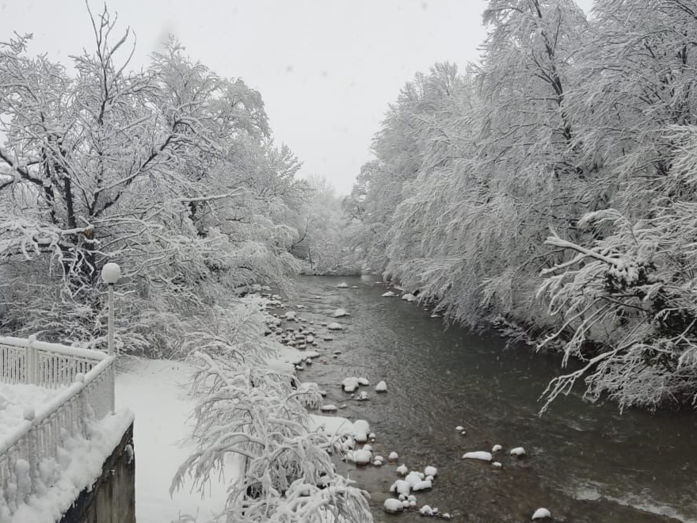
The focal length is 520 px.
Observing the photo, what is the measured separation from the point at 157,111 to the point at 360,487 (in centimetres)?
1044

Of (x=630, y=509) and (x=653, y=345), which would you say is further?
(x=653, y=345)

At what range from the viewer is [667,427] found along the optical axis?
1126 centimetres

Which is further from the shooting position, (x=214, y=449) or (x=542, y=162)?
(x=542, y=162)

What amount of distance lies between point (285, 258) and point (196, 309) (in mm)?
6335

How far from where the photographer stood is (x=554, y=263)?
636 inches

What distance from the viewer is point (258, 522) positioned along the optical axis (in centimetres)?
636

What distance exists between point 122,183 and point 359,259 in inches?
1125

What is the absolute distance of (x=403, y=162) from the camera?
31187 millimetres

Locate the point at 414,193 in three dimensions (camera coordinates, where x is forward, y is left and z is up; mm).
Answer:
(25046, -3189, 3272)

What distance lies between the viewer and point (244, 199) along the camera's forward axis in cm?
1939

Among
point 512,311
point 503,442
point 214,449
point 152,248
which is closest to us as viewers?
point 214,449

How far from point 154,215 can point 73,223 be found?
1903 mm

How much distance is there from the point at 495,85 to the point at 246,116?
9877 mm

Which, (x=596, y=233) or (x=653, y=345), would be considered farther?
(x=596, y=233)

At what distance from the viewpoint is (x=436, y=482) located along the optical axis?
31.3ft

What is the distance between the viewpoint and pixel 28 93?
1238 centimetres

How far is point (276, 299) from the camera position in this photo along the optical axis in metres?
26.4

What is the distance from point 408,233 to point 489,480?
51.4 feet

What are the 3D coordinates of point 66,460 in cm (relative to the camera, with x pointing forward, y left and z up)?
(545, 297, -209)

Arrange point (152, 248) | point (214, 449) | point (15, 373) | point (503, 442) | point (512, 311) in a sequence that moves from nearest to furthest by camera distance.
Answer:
point (214, 449) → point (15, 373) → point (503, 442) → point (152, 248) → point (512, 311)

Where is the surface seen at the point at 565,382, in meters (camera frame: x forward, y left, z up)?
(12.76, -5.32, -2.97)

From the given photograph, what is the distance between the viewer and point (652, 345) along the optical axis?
35.6 feet
